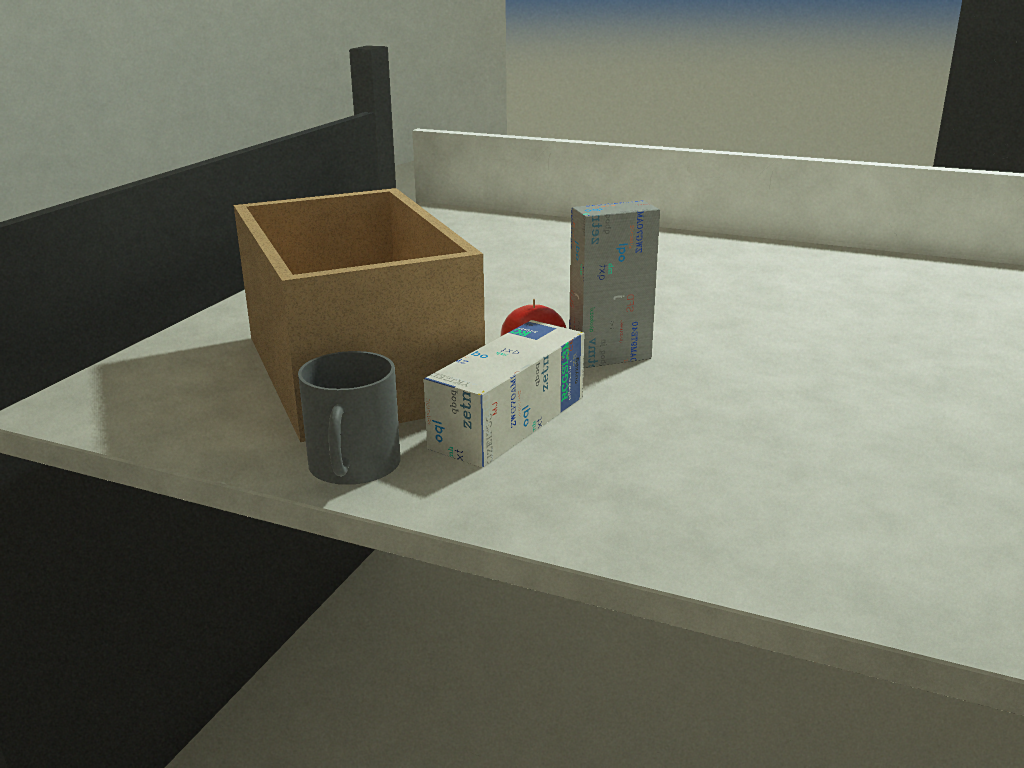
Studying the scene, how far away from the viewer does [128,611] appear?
4.664 ft

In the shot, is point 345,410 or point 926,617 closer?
point 926,617

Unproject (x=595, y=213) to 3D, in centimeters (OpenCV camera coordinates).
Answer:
(9.1, -18.6, 105.9)

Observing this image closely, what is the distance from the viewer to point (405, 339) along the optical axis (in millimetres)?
969

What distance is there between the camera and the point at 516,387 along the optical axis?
0.934 metres

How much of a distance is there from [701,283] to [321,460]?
708 mm

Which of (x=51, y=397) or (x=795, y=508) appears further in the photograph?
(x=51, y=397)

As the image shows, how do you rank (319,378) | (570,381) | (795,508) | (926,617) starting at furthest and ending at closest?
(570,381)
(319,378)
(795,508)
(926,617)

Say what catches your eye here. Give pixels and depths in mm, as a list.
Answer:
- box (503, 392): 917 mm

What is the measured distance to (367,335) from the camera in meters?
0.951

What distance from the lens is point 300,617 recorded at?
186.7 centimetres

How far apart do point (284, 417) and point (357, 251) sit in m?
0.286

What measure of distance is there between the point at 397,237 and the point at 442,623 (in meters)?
0.934

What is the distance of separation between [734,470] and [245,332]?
0.655m

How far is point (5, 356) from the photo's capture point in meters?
1.155

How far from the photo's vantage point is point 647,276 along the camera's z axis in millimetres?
1102

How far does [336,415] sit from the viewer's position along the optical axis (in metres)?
0.839

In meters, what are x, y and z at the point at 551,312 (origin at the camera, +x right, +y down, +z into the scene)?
(0.045, -0.081, 1.102)
